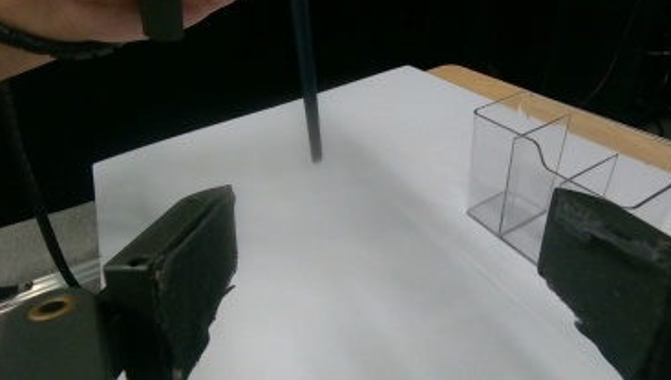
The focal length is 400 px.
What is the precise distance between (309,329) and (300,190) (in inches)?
6.72

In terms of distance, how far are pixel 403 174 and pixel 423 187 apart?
0.032m

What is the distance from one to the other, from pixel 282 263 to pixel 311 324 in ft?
0.223

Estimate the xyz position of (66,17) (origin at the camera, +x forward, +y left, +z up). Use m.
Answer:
(0.250, 0.166, 0.107)

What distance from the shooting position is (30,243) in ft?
4.975

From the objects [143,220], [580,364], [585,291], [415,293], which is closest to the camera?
[585,291]

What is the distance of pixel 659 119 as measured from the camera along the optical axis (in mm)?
1578

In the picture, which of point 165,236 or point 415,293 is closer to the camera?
point 165,236

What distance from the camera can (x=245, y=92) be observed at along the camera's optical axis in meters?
1.330

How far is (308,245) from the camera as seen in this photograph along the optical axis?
1.156ft

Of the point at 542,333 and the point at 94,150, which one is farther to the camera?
the point at 94,150

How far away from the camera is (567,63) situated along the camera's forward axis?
135.9cm

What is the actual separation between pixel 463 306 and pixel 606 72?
137.8cm

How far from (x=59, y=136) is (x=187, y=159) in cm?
100.6

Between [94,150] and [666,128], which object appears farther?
[666,128]

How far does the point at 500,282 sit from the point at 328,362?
0.459 feet

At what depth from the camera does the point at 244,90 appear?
4.348ft

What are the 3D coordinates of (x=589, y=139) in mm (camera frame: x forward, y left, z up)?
(281, -185, 37)

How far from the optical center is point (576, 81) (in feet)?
4.498

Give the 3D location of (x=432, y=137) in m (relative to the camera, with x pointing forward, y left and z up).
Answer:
(0.476, -0.117, 0.063)

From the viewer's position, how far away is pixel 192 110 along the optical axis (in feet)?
4.314

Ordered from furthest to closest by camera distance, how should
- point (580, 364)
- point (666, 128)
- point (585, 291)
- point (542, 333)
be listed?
point (666, 128) > point (542, 333) > point (580, 364) > point (585, 291)

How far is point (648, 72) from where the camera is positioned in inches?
57.62
